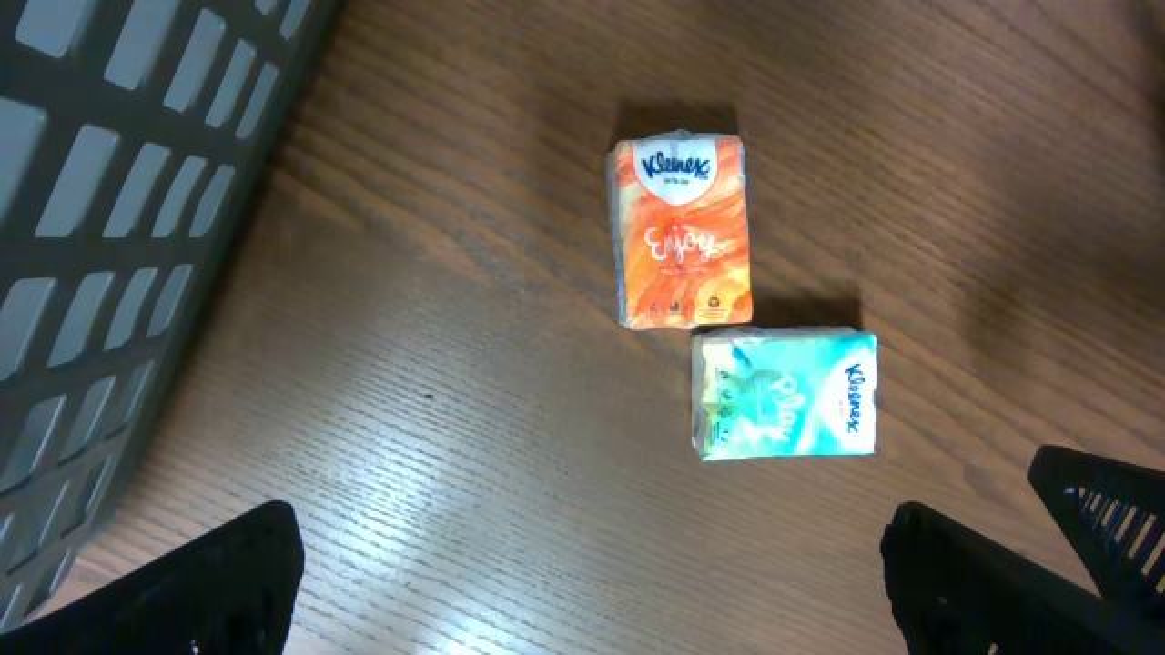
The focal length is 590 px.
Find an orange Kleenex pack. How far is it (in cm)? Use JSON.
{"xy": [678, 170], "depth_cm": 22.9}
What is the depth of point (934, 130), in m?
0.265
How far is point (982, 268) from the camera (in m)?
0.273
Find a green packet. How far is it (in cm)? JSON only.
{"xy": [783, 381], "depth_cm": 23.7}
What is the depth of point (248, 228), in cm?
24.4
